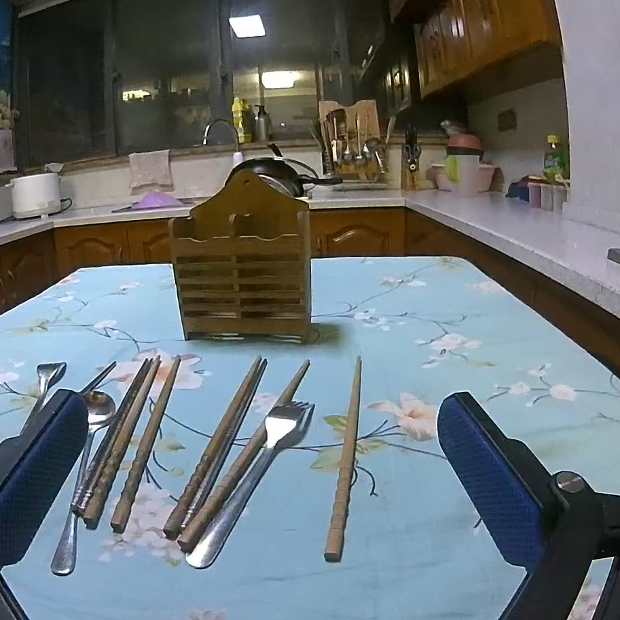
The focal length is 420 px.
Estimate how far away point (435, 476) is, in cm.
21.1
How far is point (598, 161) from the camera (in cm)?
66.1
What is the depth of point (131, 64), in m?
1.948
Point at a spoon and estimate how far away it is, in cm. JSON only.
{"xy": [100, 405], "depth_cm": 30.3}
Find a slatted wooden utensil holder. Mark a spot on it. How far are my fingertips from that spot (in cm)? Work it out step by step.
Where the fingertips would meet: at (262, 386), depth ≈ 12.9 cm
Slatted wooden utensil holder: at (239, 248), depth ≈ 41.1 cm
Forward = object depth - fingertip depth = 41.1 - 12.9 = 28.2 cm
Right of the fingertips ≈ -2.1 cm
Down from the fingertips ≈ -5.8 cm
Total distance = √(forward² + right² + down²) = √(28.2² + (-2.1)² + (-5.8)²) = 28.9 cm
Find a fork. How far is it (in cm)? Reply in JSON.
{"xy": [288, 423], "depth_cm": 28.5}
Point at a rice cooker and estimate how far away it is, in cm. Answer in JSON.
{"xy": [35, 196], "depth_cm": 167.3}
